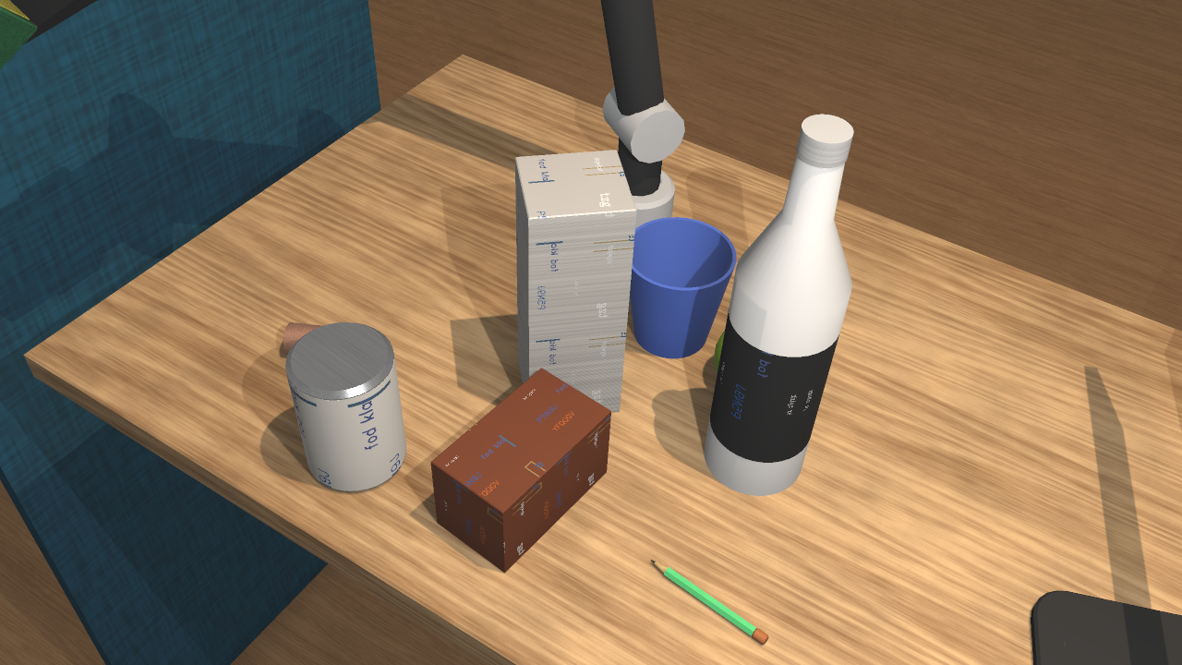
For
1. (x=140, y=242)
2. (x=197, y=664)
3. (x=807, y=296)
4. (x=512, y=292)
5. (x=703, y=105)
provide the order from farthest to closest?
(x=703, y=105), (x=197, y=664), (x=140, y=242), (x=512, y=292), (x=807, y=296)

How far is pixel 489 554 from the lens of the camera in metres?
0.747

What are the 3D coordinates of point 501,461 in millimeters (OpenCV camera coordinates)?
(-61, 87, 728)

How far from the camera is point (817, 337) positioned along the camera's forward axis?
69.1cm

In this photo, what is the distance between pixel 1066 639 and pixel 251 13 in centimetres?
96.9

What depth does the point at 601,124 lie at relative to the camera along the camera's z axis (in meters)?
1.149

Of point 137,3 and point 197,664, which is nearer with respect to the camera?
point 137,3

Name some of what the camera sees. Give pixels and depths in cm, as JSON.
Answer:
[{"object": "can", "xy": [347, 405], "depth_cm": 72.3}, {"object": "cup", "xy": [682, 265], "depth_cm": 91.8}]

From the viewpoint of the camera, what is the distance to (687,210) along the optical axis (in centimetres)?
104.8

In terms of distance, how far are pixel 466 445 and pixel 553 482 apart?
0.214 ft

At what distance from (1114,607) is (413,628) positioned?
1.186m

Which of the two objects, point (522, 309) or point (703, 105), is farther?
point (703, 105)

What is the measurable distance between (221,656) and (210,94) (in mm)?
888

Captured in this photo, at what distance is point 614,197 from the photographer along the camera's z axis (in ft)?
2.373

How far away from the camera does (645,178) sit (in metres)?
0.990

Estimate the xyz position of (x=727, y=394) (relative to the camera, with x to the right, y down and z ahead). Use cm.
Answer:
(9.6, 4.4, 75.4)

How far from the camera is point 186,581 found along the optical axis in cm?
145.7

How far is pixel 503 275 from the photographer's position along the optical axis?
0.970 metres
